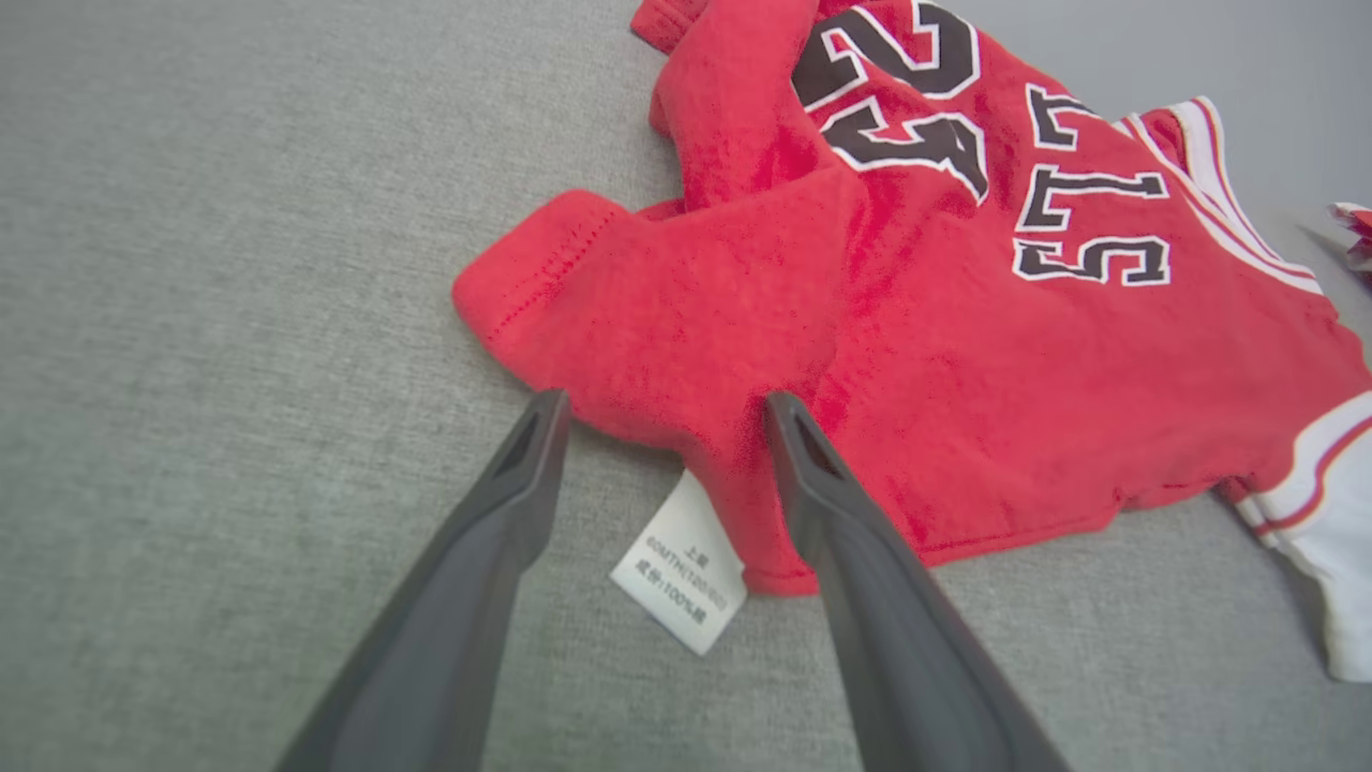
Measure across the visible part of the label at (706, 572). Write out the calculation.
Physical size ≈ 2.8 cm
Opposite edges: (644, 527), (745, 600)
Apparent size = √((745 - 644)² + (600 - 527)²) = 125 px
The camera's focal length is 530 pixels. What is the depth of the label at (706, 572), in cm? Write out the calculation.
Depth = focal length · physical size / apparent size = 530 · 2.8 / 125 = 11.9 cm
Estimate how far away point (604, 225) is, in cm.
13.5
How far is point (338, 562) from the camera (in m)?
0.10
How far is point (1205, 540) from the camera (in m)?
0.16
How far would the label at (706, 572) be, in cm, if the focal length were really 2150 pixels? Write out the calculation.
Depth = focal length · physical size / apparent size = 2150 · 2.8 / 125 = 48.2 cm
